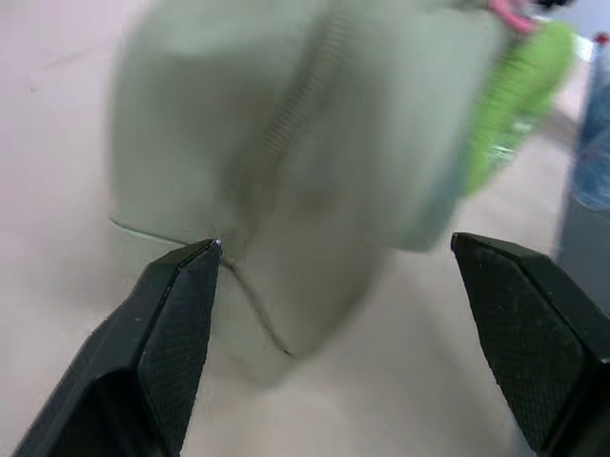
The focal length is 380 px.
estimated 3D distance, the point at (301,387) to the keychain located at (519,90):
5.9 in
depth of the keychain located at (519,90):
4.3 in
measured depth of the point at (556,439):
2.5 in
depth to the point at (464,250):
3.9 in
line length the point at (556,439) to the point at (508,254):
1.3 in
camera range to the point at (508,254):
3.1 in
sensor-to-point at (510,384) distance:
3.0 in
